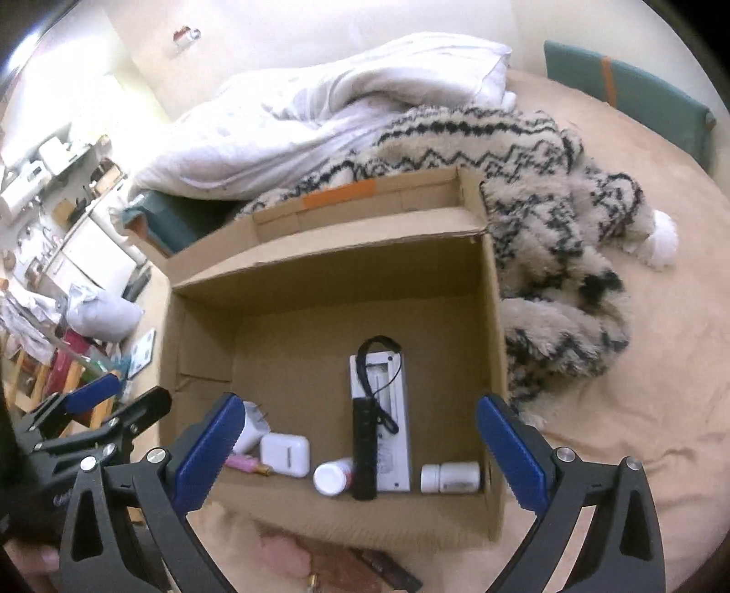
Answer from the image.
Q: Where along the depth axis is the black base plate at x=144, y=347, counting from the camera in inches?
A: I don't see any black base plate in this image.
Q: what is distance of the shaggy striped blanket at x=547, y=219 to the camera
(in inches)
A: The camera is 8.6 inches from the shaggy striped blanket at x=547, y=219.
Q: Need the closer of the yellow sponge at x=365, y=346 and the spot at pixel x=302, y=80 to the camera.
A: I can't find the yellow sponge in this picture.
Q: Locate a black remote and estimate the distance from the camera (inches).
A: x=365, y=447, 8.0 inches
